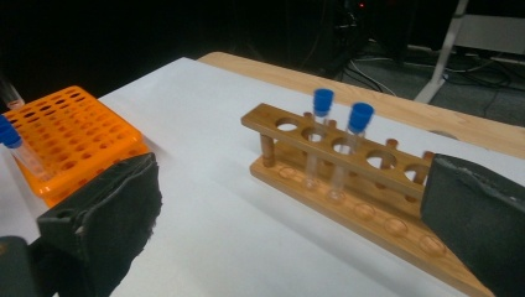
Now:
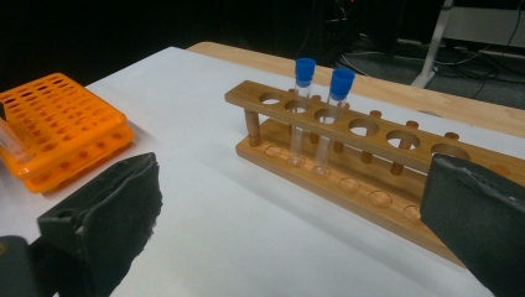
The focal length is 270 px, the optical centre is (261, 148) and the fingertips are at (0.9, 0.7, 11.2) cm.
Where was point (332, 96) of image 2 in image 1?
[350, 129]
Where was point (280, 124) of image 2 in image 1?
[293, 144]
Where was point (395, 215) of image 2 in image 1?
[411, 246]
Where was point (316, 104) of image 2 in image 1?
[333, 132]
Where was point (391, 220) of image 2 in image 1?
[407, 251]
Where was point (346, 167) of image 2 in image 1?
[360, 192]
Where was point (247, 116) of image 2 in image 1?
[262, 139]
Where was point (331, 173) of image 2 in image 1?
[345, 198]
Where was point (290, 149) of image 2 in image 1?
[304, 171]
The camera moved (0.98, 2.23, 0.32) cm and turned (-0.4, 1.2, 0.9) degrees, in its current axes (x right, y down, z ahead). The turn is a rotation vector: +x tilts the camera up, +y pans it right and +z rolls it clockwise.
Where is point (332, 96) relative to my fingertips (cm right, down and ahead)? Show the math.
Same point in image 1: (350, 129)
Lens distortion: small
Without the rotation = (350, 129) rotated by (0.4, -1.2, -0.9) degrees = (343, 126)
Parallax in y = 126 − 96 = 30 px
Pixels from centre = 126 − 148 = -22 px
Depth = (focal length × move down − pixels from centre × move ahead) ÷ parallax = (270 × 2.23 − (-22) × 0.32) ÷ 30 = (602.1 − (-7.04)) ÷ 30 = 609.14 ÷ 30 = 20.3 cm
Right of the camera = (x − centre x) × depth ÷ focal length = (332 − 261) × 20.3 ÷ 270 = 5.3 cm
Down from the camera = (y − centre y) × depth ÷ focal length = (96 − 148) × 20.3 ÷ 270 = -3.9 cm
Offset = (right, down, depth) − fingertips = (5.3, -3.9, 20.3) − (0.9, 0.7, 11.2) = (4.4, -4.6, 9.1) cm
Between the fingers? no
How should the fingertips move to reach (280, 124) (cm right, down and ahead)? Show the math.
Same point in image 1: (293, 144)
Lens distortion: small
Without the rotation = (293, 144) rotated by (0.4, -1.2, -0.9) degrees = (287, 142)
Parallax in y = 142 − 124 = 18 px
Pixels from centre = 142 − 148 = -6 px
Depth = (focal length × move down − pixels from centre × move ahead) ÷ parallax = (270 × 2.23 − (-6) × 0.32) ÷ 18 = (602.1 − (-1.92)) ÷ 18 = 604.02 ÷ 18 = 33.6 cm
Right of the camera = (x − centre x) × depth ÷ focal length = (280 − 261) × 33.6 ÷ 270 = 2.4 cm
Down from the camera = (y − centre y) × depth ÷ focal length = (124 − 148) × 33.6 ÷ 270 = -3.0 cm
Offset = (right, down, depth) − fingertips = (2.4, -3.0, 33.6) − (0.9, 0.7, 11.2) = (1.5, -3.7, 22.4) cm
Between the fingers? no
